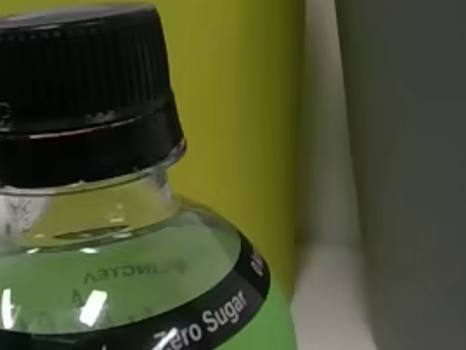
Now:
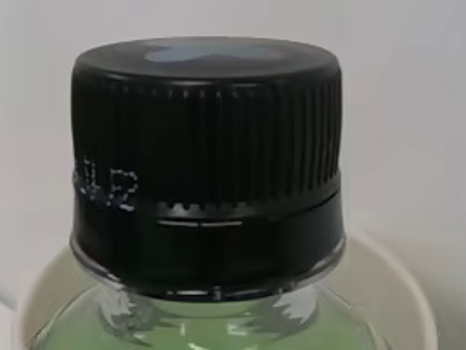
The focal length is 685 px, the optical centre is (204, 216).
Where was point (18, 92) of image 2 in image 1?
out of view
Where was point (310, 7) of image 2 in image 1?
out of view
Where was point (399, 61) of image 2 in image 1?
out of view
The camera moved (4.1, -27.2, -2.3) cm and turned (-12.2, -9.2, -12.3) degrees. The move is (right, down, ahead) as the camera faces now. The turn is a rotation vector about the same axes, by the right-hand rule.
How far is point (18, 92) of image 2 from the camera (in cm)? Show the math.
Match in image 1: out of view, so can't triangulate
Estimated depth ≈ 50.7 cm
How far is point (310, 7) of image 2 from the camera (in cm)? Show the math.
Match in image 1: out of view, so can't triangulate
Estimated depth ≈ 33.8 cm
